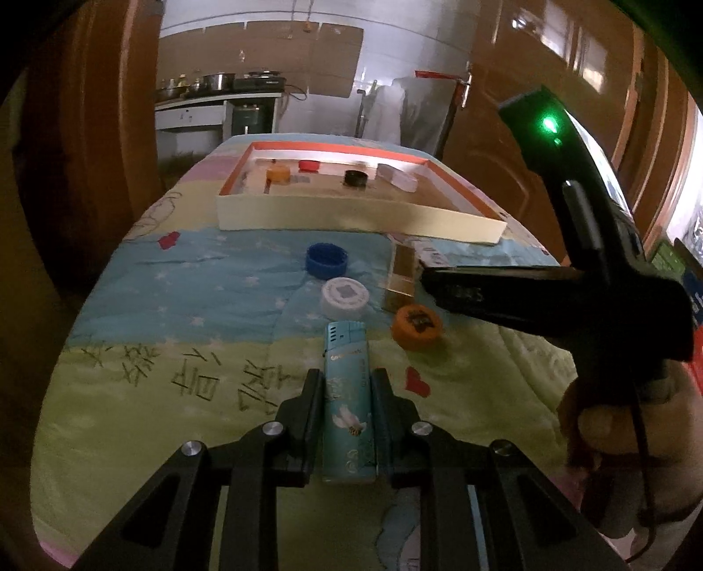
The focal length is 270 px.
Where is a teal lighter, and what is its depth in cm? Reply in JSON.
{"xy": [349, 395], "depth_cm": 10.9}
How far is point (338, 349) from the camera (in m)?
0.128
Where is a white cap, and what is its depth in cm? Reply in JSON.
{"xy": [345, 299], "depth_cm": 15.9}
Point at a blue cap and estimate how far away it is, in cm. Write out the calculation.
Position in the image: (327, 262)
Opposite edges: (305, 262), (348, 262)
Apparent size = 348 - 305 = 43 px
True size ~ 3.1 cm
Distance = focal length * true size / apparent size = 270 * 3.1 / 43 = 19.5 cm
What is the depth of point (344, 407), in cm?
10.6
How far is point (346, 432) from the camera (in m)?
0.099
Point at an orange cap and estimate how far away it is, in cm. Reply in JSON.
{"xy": [416, 327], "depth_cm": 15.2}
